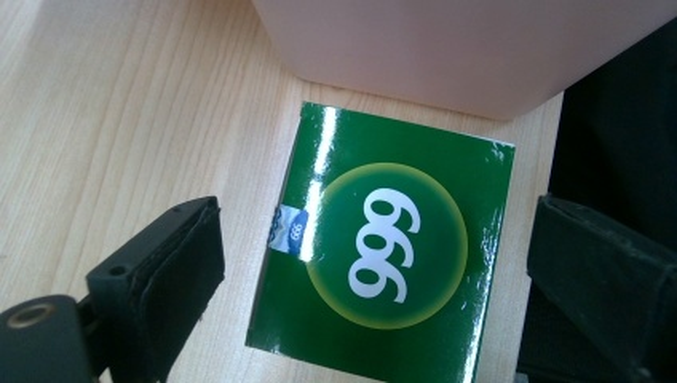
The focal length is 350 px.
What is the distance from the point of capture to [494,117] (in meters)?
0.240

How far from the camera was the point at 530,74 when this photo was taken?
0.181 metres
